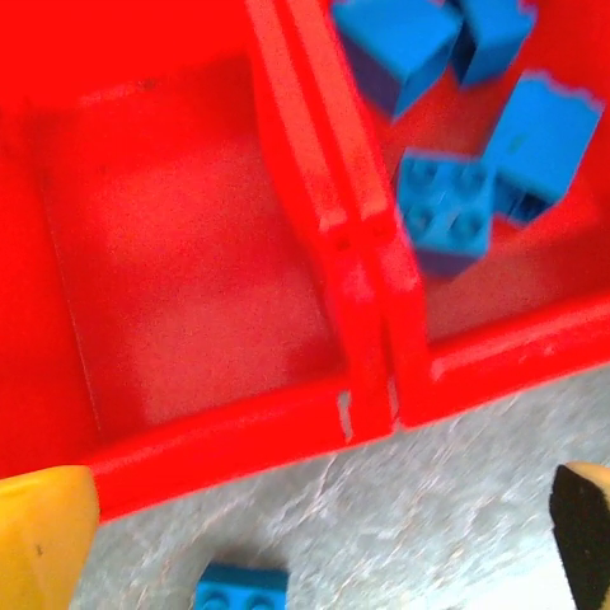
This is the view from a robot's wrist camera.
[request] I'd like the distance from the camera to the blue lego @ column 548, row 123. Measure in inches. Number only.
[reply] 7
[request] Distance from the blue lego @ column 548, row 123 to the red tray @ column 169, row 292? Measure in inches. Number only.
[reply] 6
[request] 2 in of clearance, enough for the blue lego @ column 548, row 123?
[reply] Yes.
